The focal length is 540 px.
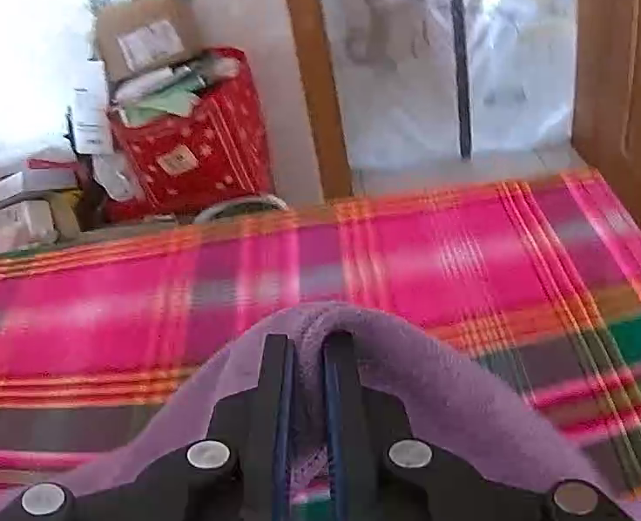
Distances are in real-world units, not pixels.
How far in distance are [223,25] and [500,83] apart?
89.6 cm

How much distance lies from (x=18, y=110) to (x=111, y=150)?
1.194 ft

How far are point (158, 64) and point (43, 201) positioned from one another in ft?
1.585

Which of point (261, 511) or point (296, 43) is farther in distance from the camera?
point (296, 43)

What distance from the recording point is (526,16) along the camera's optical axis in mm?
1404

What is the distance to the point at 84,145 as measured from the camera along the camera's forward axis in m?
1.138

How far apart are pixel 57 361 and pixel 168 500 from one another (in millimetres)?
340

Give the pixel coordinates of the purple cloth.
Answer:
(454, 408)

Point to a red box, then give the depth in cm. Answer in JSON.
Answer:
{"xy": [201, 129], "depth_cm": 100.3}

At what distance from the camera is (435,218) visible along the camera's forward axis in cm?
41.5

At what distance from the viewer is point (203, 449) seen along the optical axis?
83 mm

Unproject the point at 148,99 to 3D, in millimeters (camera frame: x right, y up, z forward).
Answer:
(-344, 316, 992)

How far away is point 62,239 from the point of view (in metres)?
1.178

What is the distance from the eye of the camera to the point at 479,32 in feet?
4.703

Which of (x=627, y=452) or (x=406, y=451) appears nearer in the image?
(x=406, y=451)

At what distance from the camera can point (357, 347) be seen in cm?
11.9

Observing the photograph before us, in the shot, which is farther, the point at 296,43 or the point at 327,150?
the point at 327,150

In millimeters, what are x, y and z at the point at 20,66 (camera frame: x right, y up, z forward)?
(-763, 475, 1135)

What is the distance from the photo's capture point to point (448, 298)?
352 millimetres
